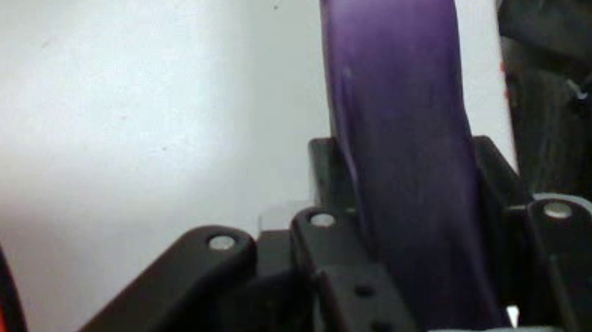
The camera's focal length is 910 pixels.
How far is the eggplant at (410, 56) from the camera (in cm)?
18.2
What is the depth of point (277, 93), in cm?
26.2
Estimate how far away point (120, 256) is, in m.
0.25
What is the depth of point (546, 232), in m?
0.14
